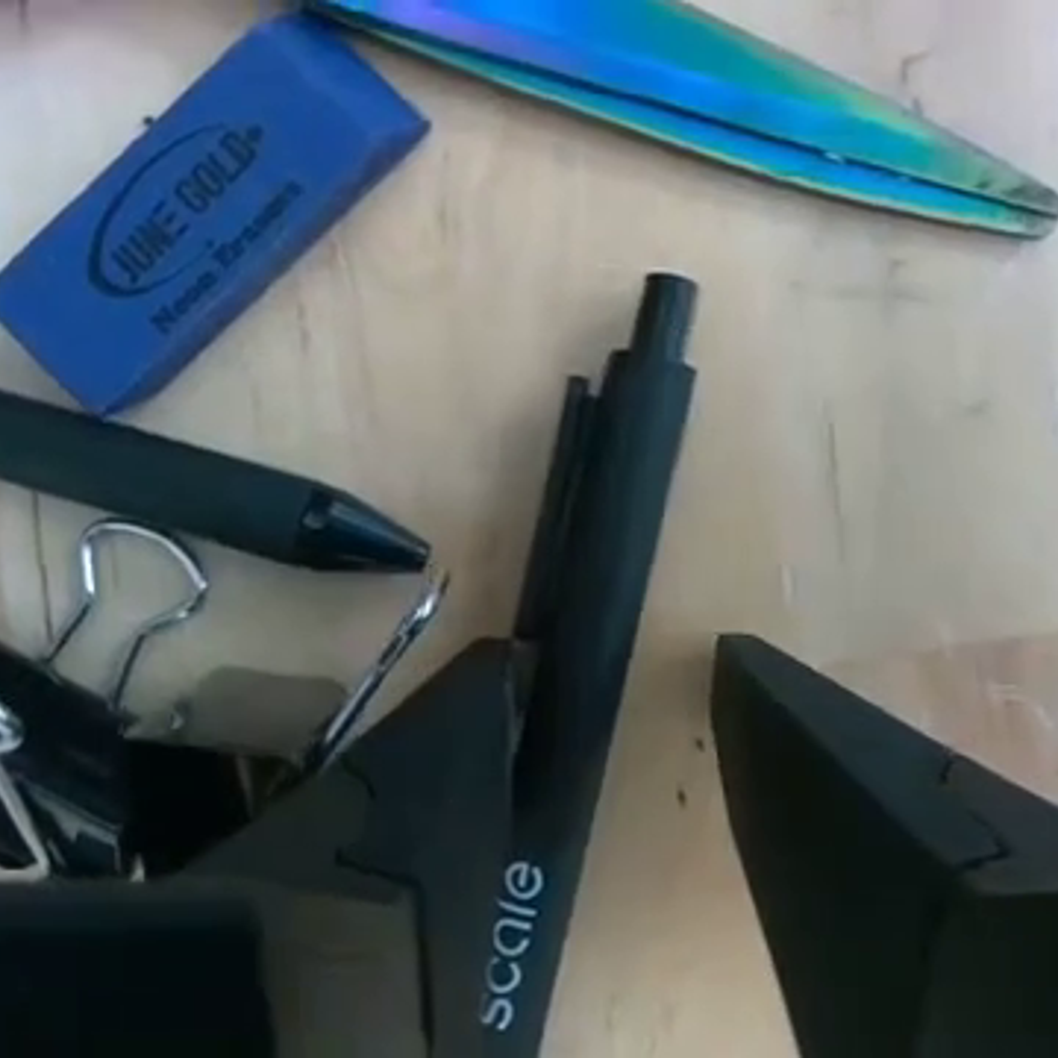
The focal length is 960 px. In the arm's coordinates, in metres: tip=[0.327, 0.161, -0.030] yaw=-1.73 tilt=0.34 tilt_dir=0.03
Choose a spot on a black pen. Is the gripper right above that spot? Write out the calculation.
Black pen: pixel (592, 592)
Going straight down, the gripper lands at: (636, 694)
Error right in the image: about -0.004 m
Error up in the image: about 0.014 m
Image right, in the arm's axes = (cos(yaw), sin(yaw)) = (cos(-1.73), sin(-1.73)) = (-0.159, -0.987)
Image up, in the arm's axes = (-sin(yaw), cos(yaw)) = (0.987, -0.159)
Move = error right * image right + error up * image up = -0.004 * (-0.159, -0.987) + 0.014 * (0.987, -0.159) = (0.014, 0.002) m
Goal = tip + move = (0.327, 0.161) + (0.014, 0.002) = (0.341, 0.163) m
Distance to move = sqrt(0.014^2 + 0.002^2) = 0.014 m
Lined up (within 0.02 m)? 0.014 < 0.02, so yes
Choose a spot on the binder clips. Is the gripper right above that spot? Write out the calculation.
Binder clips: pixel (4, 739)
Going straight down, the gripper lands at: (636, 694)
Error right in the image: about -0.052 m
Error up in the image: about 0.003 m
Image right, in the arm's axes = (cos(yaw), sin(yaw)) = (cos(-1.73), sin(-1.73)) = (-0.159, -0.987)
Image up, in the arm's axes = (-sin(yaw), cos(yaw)) = (0.987, -0.159)
Move = error right * image right + error up * image up = -0.052 * (-0.159, -0.987) + 0.003 * (0.987, -0.159) = (0.011, 0.051) m
Goal = tip + move = (0.327, 0.161) + (0.011, 0.051) = (0.338, 0.212) m
Distance to move = sqrt(0.011^2 + 0.051^2) = 0.052 m
Lined up (within 0.02 m)? 0.052 >= 0.02, so no
